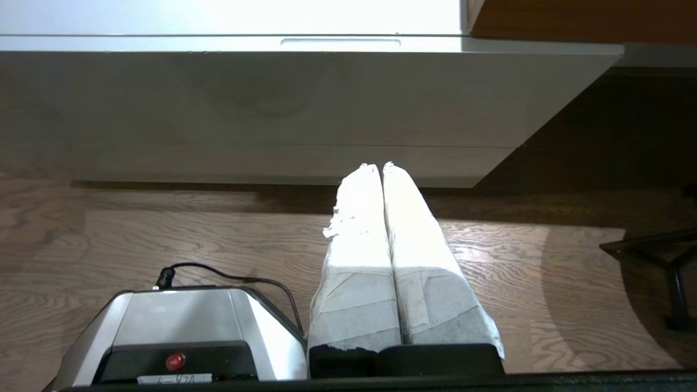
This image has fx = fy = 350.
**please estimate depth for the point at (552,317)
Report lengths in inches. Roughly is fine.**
Maybe 33 in.

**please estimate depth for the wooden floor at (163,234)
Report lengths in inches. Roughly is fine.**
Maybe 36 in.

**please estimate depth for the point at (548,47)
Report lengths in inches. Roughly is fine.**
Maybe 13 in.

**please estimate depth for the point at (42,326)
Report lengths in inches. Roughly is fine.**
Maybe 35 in.

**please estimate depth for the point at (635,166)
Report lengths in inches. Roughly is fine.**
Maybe 37 in.

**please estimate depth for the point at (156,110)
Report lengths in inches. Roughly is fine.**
Maybe 19 in.

